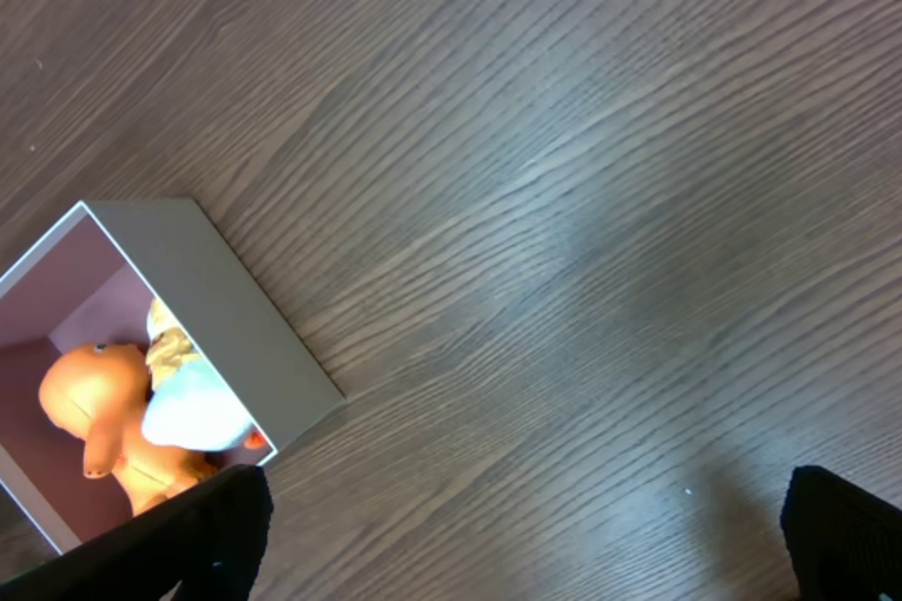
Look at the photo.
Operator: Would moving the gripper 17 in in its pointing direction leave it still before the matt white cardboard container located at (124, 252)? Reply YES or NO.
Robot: NO
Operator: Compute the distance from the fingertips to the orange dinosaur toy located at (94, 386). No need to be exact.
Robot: 17 in
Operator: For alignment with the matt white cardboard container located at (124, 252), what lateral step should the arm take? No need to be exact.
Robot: left 9 in
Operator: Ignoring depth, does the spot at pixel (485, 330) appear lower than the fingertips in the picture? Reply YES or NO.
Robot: NO
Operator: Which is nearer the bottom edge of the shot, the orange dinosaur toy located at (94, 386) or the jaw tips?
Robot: the jaw tips
